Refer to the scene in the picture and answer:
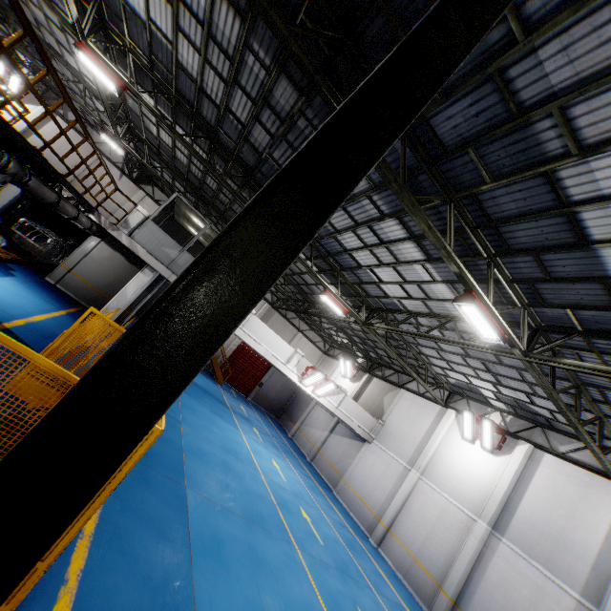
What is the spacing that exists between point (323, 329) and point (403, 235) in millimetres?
14254

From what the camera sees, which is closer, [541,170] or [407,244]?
[541,170]

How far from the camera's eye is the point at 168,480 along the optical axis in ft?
24.5

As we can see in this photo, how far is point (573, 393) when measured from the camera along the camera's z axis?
1029 cm

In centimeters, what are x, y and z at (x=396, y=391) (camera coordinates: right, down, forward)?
(640, 607, 2145)

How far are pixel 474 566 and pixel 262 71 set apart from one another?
1856 centimetres

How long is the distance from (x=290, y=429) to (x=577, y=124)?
2723cm

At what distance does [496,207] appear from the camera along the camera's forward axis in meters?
6.52

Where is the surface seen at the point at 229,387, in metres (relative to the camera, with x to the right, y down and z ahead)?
(-6.79, 7.30, 27.31)

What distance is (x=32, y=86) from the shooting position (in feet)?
19.6

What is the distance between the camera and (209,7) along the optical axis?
23.2 ft

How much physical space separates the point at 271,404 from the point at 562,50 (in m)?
29.6

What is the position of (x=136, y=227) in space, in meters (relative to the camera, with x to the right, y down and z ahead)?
(-7.68, -3.55, 13.93)

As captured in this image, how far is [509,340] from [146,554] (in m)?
9.13

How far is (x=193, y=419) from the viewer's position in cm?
1273

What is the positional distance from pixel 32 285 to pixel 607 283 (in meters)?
19.4

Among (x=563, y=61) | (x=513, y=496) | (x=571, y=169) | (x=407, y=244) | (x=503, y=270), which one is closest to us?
(x=563, y=61)

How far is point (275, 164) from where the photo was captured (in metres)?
10.7

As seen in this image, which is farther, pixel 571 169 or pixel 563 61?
pixel 571 169

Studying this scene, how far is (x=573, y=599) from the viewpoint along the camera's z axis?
986 cm

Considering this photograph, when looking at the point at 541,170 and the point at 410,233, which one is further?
the point at 410,233

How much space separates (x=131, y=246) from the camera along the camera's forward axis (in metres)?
13.7

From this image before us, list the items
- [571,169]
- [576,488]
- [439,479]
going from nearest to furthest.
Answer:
[571,169] → [576,488] → [439,479]
